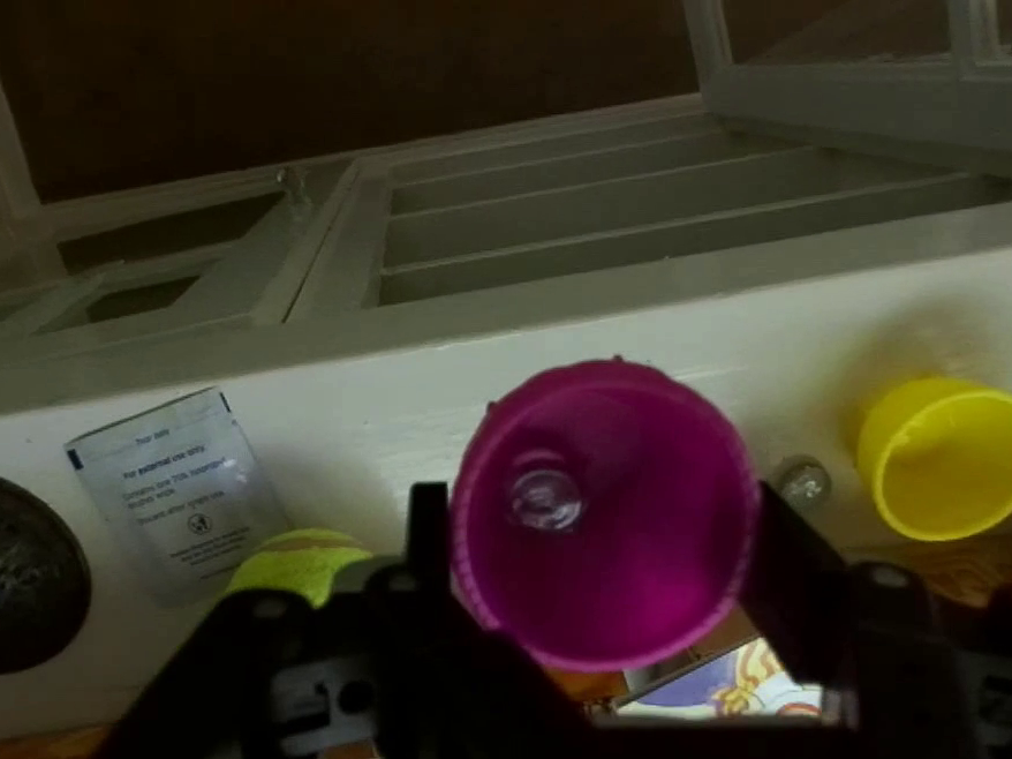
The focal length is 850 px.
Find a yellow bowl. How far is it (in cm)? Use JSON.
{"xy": [949, 453], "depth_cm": 30.5}
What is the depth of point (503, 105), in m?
1.290
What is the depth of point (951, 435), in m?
0.301
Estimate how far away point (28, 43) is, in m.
1.245
